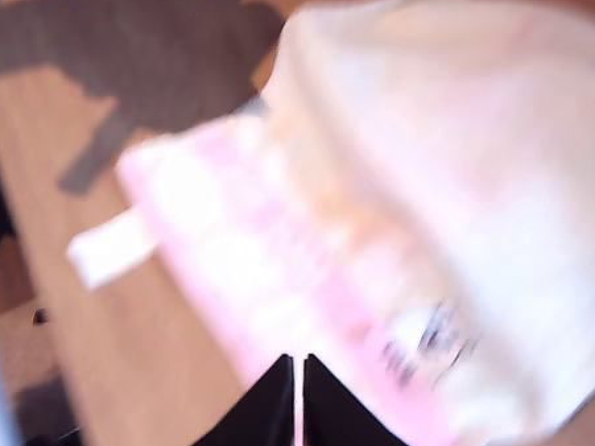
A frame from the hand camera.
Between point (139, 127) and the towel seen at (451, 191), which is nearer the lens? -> Of the towel seen at (451, 191) and point (139, 127), nearest the camera position is the towel seen at (451, 191).
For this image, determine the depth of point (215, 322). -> The camera depth at point (215, 322) is 0.274 m.
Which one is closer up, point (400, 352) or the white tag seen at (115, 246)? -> Between point (400, 352) and the white tag seen at (115, 246), the lens is nearest to point (400, 352).
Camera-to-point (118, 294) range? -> From the look of it, point (118, 294) is 0.287 m from the camera.
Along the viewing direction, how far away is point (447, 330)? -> From the lens, point (447, 330) is about 0.260 m away.
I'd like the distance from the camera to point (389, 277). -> In camera coordinates, point (389, 277) has a depth of 0.277 m.
